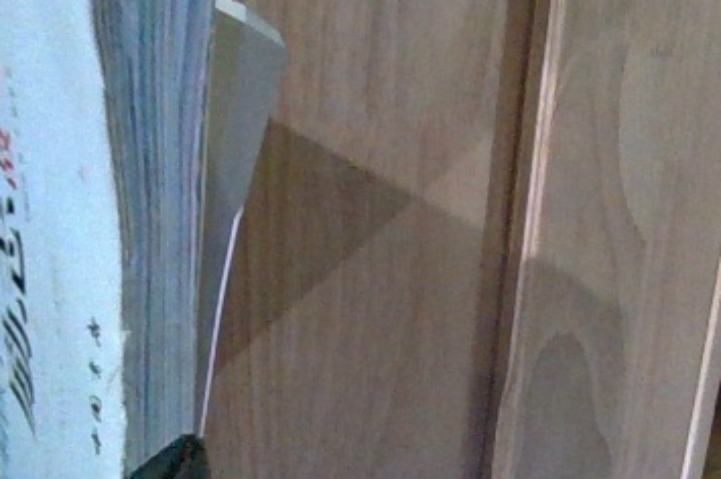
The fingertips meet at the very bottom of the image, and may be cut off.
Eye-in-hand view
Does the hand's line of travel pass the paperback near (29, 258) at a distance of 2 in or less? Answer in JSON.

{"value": false}

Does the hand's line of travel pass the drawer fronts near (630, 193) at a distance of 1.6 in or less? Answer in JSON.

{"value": false}

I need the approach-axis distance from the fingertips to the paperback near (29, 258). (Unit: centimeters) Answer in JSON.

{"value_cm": 7.1}

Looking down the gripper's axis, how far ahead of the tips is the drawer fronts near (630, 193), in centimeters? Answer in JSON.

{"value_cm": 25.2}

